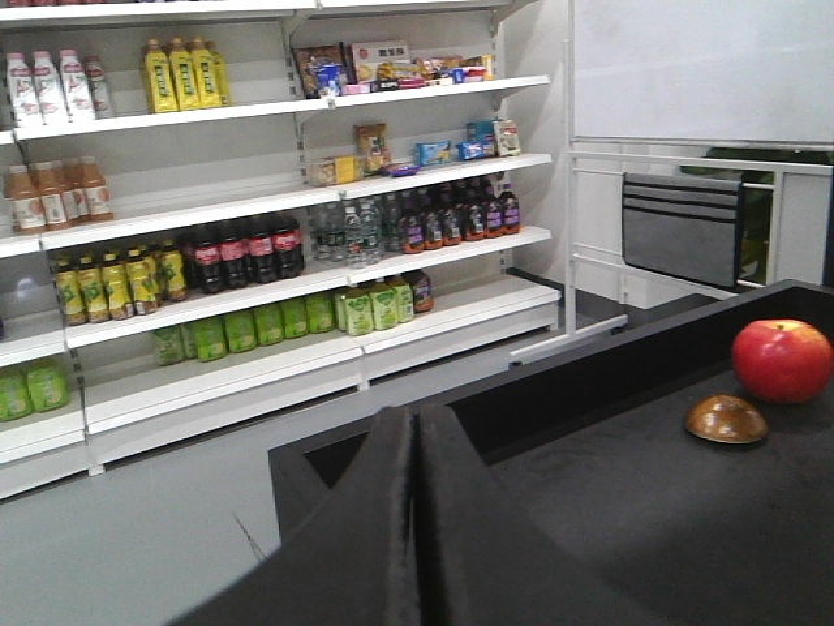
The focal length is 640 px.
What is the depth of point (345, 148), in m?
2.486
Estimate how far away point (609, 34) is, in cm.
193.6
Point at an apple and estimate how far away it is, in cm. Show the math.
Pixel: (783, 357)
Edges: (783, 318), (783, 403)
Size in the image = 403 - 318 = 85 px
Physical size ~ 8.9 cm
Distance = focal length * physical size / size in the image = 640 * 8.9 / 85 = 67.0 cm
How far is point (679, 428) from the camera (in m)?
0.662
